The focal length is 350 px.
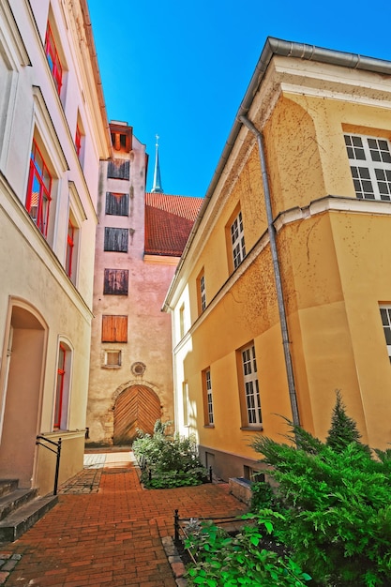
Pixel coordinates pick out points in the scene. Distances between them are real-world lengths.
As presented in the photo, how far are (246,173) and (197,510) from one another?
6.82m

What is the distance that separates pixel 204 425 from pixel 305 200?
761cm

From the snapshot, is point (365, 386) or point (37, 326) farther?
point (37, 326)

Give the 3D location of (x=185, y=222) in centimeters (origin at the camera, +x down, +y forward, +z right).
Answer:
(-512, 2561, -75)

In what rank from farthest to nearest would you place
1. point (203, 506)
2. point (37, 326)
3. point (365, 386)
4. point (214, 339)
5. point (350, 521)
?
point (214, 339)
point (37, 326)
point (203, 506)
point (365, 386)
point (350, 521)

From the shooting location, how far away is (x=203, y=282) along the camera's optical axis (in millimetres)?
12070

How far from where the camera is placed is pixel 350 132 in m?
7.00

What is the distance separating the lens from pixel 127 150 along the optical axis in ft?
76.2

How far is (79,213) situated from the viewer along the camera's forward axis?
1054cm

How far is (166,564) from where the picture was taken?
384cm

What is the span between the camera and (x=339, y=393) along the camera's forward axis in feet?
16.9

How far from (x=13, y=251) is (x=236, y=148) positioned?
5251 mm

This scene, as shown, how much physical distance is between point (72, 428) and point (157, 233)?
1640cm

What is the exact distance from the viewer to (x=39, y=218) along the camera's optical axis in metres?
7.71

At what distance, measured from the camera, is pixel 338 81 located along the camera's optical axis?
268 inches

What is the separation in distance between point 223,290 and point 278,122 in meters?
4.09

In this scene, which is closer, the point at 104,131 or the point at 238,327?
the point at 238,327

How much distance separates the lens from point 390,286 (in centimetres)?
576

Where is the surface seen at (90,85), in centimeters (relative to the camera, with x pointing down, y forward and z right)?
(-691, 1177, -349)

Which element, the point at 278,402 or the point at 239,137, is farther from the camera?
the point at 239,137

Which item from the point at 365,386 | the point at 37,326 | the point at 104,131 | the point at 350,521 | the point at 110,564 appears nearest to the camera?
the point at 350,521

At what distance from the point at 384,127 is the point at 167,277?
50.3 ft

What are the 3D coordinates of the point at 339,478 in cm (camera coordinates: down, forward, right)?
(128, 245, 100)
